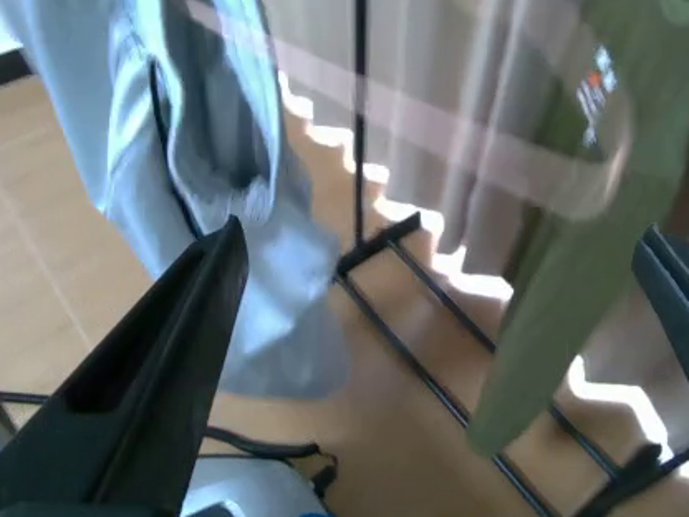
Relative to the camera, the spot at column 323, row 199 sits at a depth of 136.4 cm.
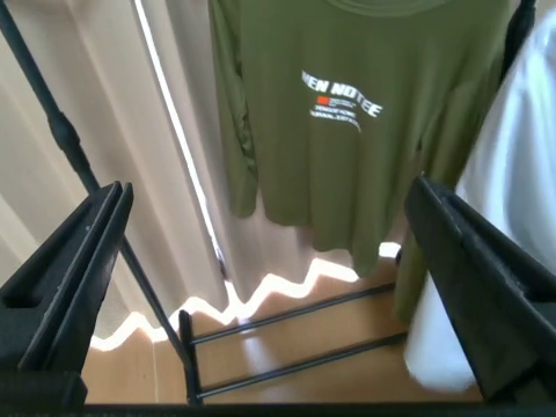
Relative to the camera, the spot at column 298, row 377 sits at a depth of 109.2 cm.
